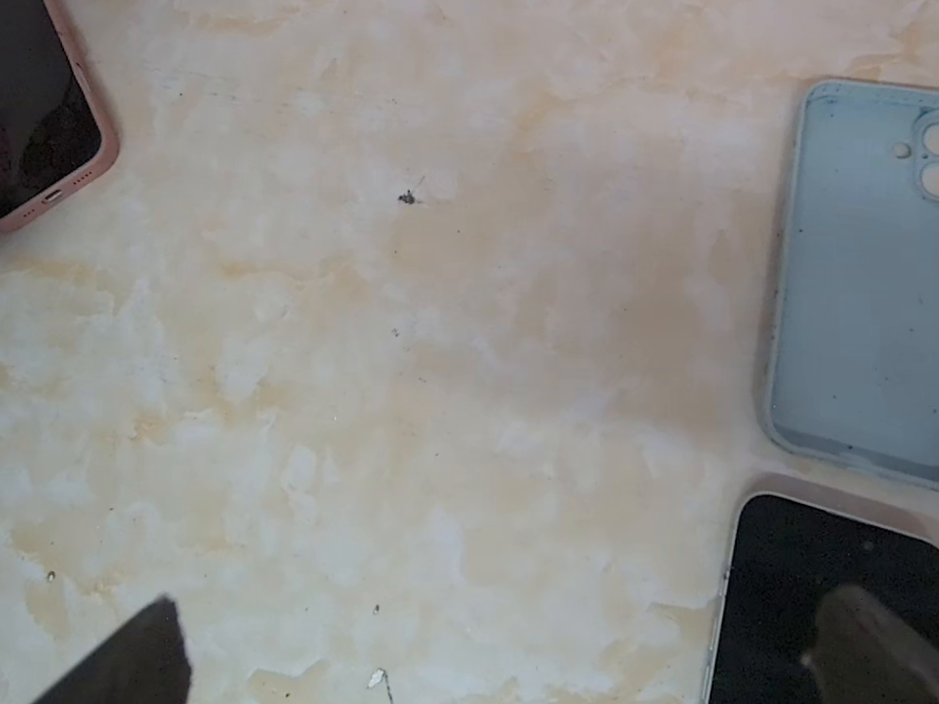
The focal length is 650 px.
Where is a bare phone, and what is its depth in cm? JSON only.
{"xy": [776, 590], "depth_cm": 22.4}
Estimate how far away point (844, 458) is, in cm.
23.7
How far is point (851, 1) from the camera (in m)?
0.304
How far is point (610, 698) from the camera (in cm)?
22.7
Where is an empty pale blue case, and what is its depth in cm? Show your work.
Location: (877, 287)
Opposite edges: (866, 472), (895, 84)
Size in pixels = √((895 - 866)² + (472 - 84)²) = 389 px
Physical size ≈ 15.3 cm
Depth = focal length · physical size / size in pixels = 650 · 15.3 / 389 = 25.6 cm
